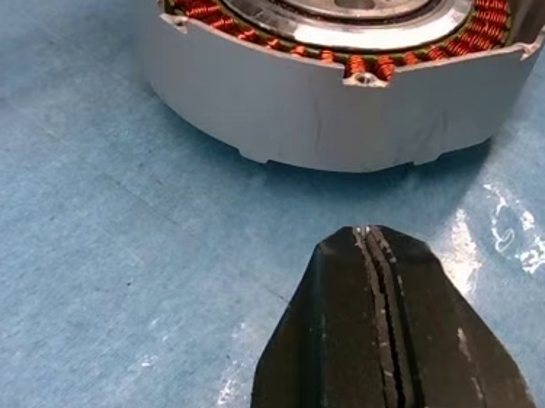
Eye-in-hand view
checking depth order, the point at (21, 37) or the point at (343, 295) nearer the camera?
point at (343, 295)
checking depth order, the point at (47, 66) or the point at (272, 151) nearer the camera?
point at (272, 151)
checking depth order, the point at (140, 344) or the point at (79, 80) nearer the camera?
point at (140, 344)
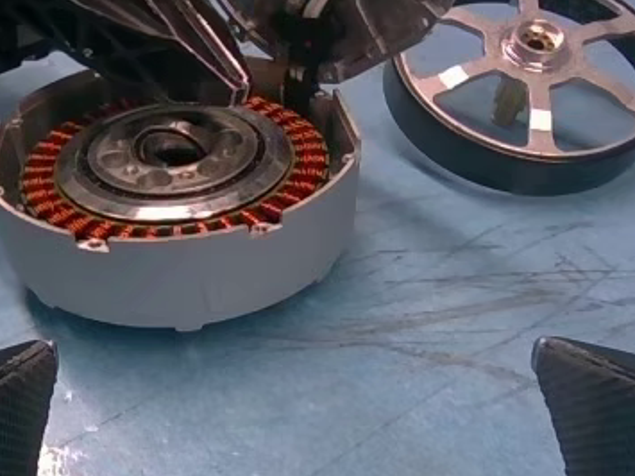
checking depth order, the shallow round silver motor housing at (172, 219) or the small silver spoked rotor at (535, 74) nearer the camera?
shallow round silver motor housing
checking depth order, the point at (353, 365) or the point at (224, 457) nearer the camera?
point at (224, 457)
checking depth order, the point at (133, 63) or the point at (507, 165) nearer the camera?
point at (133, 63)
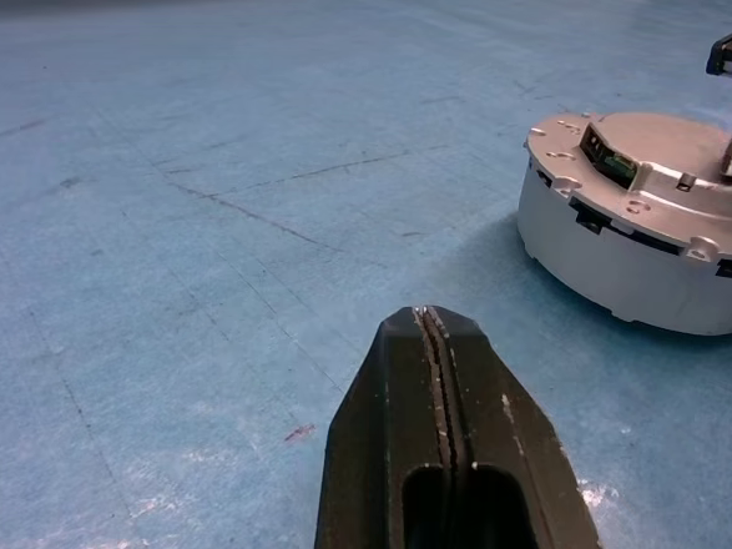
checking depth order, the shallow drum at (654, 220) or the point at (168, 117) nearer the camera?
shallow drum at (654, 220)
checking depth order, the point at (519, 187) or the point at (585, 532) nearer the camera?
point at (585, 532)
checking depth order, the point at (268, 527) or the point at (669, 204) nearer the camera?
point at (268, 527)
